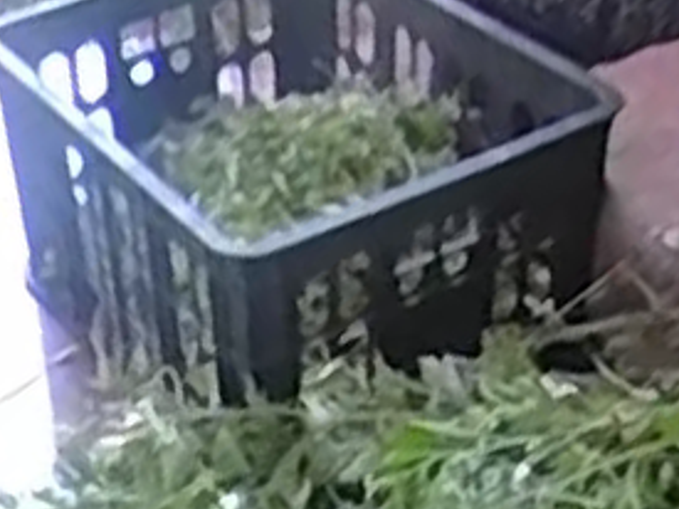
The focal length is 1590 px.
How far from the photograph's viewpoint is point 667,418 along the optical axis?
107.9 cm

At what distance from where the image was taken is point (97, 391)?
53.54 inches

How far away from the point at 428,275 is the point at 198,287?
19.0 centimetres

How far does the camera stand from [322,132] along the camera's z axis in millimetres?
1531

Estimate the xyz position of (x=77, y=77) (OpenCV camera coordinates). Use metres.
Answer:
(-0.263, -0.178, 1.597)

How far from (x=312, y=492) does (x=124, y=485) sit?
0.551 feet

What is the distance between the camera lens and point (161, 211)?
1238mm

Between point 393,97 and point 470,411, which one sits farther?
point 393,97

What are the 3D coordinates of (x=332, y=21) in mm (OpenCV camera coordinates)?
(-9, -243, 1686)

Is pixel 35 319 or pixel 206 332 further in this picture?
pixel 35 319

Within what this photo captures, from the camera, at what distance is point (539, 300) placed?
1.464 metres

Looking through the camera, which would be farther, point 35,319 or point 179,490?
point 35,319

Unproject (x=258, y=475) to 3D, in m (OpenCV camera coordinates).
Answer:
(-0.061, 0.166, 1.190)

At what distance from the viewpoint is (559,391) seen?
1.138 meters

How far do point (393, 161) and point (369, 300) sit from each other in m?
0.233

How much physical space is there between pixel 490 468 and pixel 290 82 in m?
0.732

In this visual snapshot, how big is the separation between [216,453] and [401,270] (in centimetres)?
23.3

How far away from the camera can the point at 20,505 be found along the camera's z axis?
4.196 ft

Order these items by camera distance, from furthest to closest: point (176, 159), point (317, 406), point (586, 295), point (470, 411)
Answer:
1. point (176, 159)
2. point (586, 295)
3. point (317, 406)
4. point (470, 411)

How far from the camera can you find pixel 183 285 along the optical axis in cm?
130.0

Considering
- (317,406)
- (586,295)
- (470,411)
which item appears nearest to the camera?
(470,411)

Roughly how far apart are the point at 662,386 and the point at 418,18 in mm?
583

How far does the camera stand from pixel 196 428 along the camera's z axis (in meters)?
1.234
